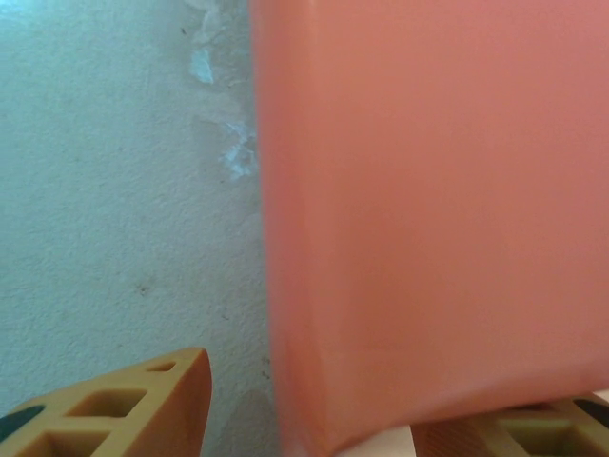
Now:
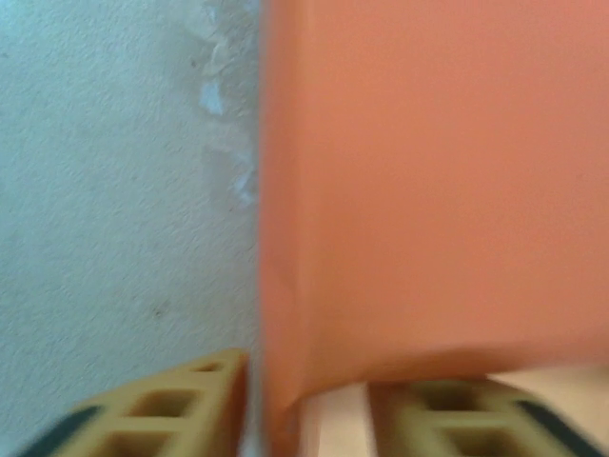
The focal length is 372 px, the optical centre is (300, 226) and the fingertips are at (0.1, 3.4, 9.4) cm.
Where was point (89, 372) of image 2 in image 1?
[71, 351]
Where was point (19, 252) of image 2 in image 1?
[1, 225]
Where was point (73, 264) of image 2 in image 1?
[56, 237]
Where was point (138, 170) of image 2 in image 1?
[125, 141]
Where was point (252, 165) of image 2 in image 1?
[244, 135]
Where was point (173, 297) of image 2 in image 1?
[160, 273]
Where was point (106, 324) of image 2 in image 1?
[89, 300]
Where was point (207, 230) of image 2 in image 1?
[197, 203]
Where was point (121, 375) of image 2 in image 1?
[104, 354]
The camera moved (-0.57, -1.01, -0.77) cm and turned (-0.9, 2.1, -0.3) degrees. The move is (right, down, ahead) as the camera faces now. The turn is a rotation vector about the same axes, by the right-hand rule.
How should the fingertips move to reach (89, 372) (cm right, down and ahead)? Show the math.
Match in image 1: (71, 351)
Lens distortion: small
Without the rotation = (71, 351) rotated by (0.9, -2.1, 0.3) degrees = (52, 346)
Disparity in x = 52 - 89 = -37 px
Pixels from centre = 52 - 300 = -248 px
Depth = (focal length · move right - pixels from centre · move ahead) / disparity = (372 · (-0.57) - (-248) · (-0.77)) / (-37) = (-212.04 - 190.96) / (-37) = -403 / (-37) = 10.9 cm
Right of the camera ≈ -6.3 cm
Down from the camera ≈ 4.4 cm
From the fingertips = (right, down, depth) - fingertips = (-6.3, 4.4, 10.9) - (0.1, 3.4, 9.4) = (-6.4, 1.0, 1.5) cm
Would the fingertips close on that exact spot? no
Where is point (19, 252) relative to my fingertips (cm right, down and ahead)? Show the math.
Match in image 1: (1, 225)
Lens distortion: small
Without the rotation = (1, 225) rotated by (0.9, -2.1, 0.3) degrees = (-22, 217)
Disparity in x = -22 - 19 = -41 px
Pixels from centre = -22 - 300 = -322 px
Depth = (focal length · move right - pixels from centre · move ahead) / disparity = (372 · (-0.57) - (-322) · (-0.77)) / (-41) = (-212.04 - 247.94) / (-41) = -459.98 / (-41) = 11.2 cm
Right of the camera = (x - centre x) · depth / focal length = (19 - 300) · 11.2 / 372 = -8.5 cm
Down from the camera = (y - centre y) · depth / focal length = (252 - 226) · 11.2 / 372 = 0.8 cm
From the fingertips = (right, down, depth) - fingertips = (-8.5, 0.8, 11.2) - (0.1, 3.4, 9.4) = (-8.6, -2.6, 1.8) cm
Would the fingertips close on that exact spot? no
